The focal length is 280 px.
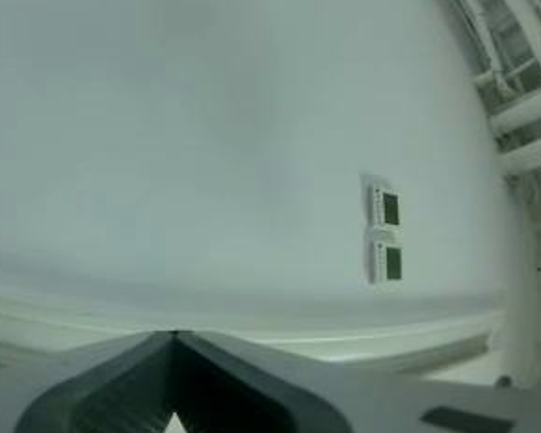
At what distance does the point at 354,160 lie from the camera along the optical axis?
2.137 ft

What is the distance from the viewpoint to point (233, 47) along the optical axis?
557mm

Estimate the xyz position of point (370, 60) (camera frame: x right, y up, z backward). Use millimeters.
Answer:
(313, 436, -775)

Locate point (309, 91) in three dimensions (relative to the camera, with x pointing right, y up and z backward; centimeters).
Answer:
(10.0, 28.0, -63.0)

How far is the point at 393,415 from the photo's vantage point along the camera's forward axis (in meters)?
0.066

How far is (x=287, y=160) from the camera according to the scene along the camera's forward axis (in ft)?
1.847

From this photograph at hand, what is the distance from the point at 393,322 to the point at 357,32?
2.563ft

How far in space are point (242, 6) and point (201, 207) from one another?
1.725 ft

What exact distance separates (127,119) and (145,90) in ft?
0.242

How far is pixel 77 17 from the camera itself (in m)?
0.397

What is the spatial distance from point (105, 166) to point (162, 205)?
118mm

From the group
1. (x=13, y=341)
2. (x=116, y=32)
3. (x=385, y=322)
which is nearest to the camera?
(x=13, y=341)

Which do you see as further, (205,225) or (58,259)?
(205,225)

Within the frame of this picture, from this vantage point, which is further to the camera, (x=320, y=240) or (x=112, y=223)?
(x=320, y=240)

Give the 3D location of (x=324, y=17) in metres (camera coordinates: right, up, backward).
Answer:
(0.189, 0.555, -0.727)

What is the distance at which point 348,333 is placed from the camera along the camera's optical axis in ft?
1.789

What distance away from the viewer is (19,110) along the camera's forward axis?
327 millimetres

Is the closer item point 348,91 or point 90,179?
point 90,179

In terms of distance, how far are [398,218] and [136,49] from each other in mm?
688

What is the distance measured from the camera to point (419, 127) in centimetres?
81.3

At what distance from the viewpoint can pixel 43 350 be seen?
29.2cm

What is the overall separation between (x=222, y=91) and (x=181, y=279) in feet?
1.202

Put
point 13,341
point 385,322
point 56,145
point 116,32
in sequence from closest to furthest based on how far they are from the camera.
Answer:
point 13,341 < point 56,145 < point 116,32 < point 385,322
